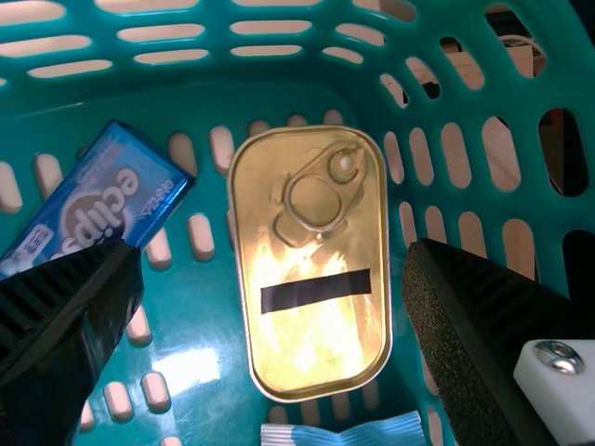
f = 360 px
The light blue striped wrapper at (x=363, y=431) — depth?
17.9 cm
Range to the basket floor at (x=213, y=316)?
17.9 cm
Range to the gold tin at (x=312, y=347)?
13.8 cm
